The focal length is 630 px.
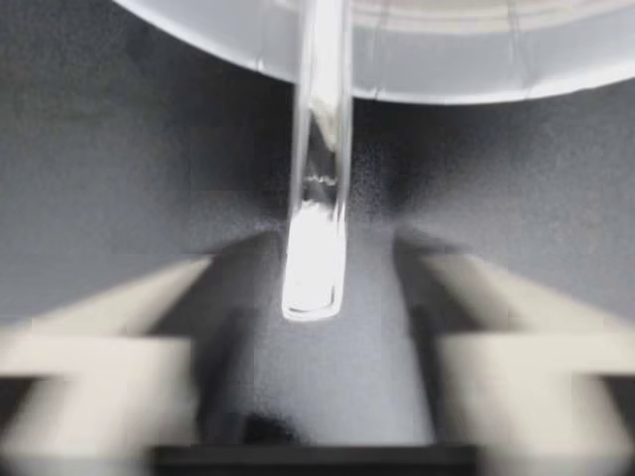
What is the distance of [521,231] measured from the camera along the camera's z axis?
163 mm

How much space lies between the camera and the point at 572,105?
5.89 inches

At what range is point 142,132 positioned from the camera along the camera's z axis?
6.20 inches

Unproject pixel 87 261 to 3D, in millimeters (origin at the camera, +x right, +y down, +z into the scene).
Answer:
(-62, 4, 173)

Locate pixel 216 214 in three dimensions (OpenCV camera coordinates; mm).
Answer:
(-25, -8, 165)

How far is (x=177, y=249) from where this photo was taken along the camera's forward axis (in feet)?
0.556

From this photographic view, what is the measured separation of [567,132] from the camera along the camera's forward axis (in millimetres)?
152

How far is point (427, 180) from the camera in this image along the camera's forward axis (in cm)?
15.9

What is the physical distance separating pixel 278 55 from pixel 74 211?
0.225 feet

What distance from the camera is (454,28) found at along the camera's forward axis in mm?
141

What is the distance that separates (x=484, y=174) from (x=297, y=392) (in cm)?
8.3

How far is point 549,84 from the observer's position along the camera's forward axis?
145 millimetres

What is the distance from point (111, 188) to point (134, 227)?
12 mm

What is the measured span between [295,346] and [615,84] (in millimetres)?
106

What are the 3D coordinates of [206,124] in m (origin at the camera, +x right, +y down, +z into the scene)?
(-0.026, -0.030, 0.156)

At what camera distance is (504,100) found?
0.147 metres

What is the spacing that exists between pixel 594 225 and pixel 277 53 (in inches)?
3.57

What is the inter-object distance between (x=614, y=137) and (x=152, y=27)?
0.371ft
